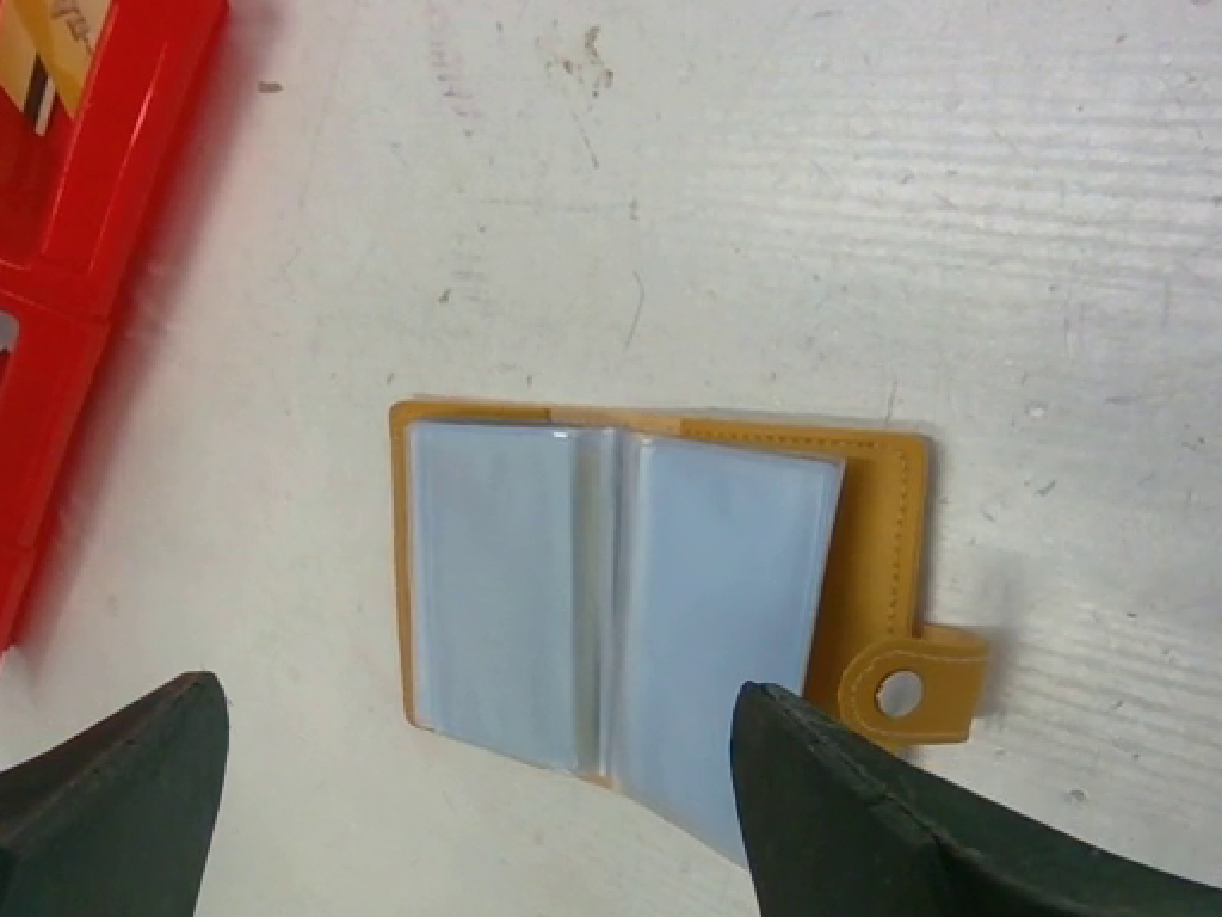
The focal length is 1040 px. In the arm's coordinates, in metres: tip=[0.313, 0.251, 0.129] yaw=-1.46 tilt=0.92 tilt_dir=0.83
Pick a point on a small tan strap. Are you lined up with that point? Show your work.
Small tan strap: at (915, 679)
Where the gripper would land if lowered straight down: (792, 572)
Error right in the image ≈ 0.028 m
Error up in the image ≈ -0.019 m
Image right, in the arm's axes = (cos(yaw), sin(yaw)) = (cos(-1.46), sin(-1.46)) = (0.111, -0.994)
Image up, in the arm's axes = (-sin(yaw), cos(yaw)) = (0.994, 0.111)
Move = error right × image right + error up × image up = 0.028 × (0.111, -0.994) + (-0.019) × (0.994, 0.111) = (-0.016, -0.030) m
Goal = tip + move = (0.313, 0.251) + (-0.016, -0.030) = (0.297, 0.221) m
Distance to move = √((-0.016)² + (-0.030)²) = 0.034 m
Lined up (within 0.02 m)? 0.034 ≥ 0.02, so no
